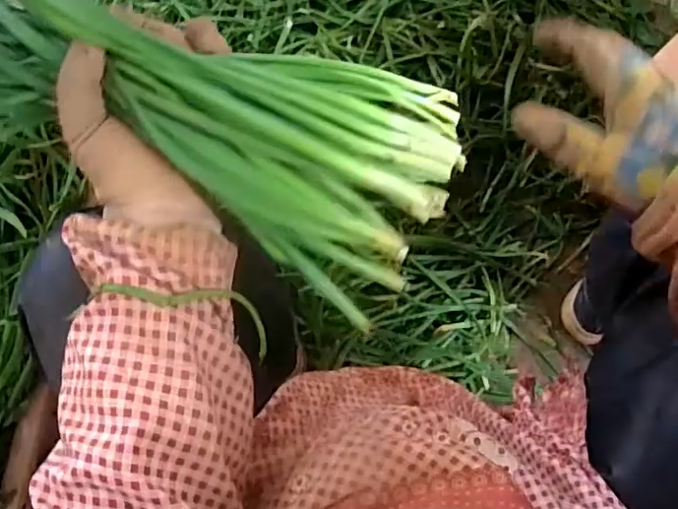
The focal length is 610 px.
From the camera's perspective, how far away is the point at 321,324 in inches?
31.28

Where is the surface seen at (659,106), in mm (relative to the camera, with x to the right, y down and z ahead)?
(172, -81, 284)

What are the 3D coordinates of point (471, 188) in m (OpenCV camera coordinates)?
(0.181, -0.090, 0.807)

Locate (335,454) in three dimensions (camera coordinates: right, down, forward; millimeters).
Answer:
(-1, 119, 346)

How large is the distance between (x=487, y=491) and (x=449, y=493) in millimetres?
23

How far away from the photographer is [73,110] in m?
0.300

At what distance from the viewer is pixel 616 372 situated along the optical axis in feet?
1.322

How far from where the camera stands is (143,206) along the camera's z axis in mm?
319

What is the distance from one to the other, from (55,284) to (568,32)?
366 mm

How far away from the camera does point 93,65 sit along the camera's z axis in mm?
291

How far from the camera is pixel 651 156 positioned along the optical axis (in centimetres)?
27.9

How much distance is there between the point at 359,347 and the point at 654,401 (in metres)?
0.457

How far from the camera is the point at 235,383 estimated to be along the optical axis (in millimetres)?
329

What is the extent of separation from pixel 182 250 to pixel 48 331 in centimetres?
14.1

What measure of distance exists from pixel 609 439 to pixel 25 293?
1.392 feet

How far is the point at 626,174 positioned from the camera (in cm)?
28.8

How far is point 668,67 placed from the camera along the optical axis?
41.3cm

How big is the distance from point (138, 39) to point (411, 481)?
0.949ft
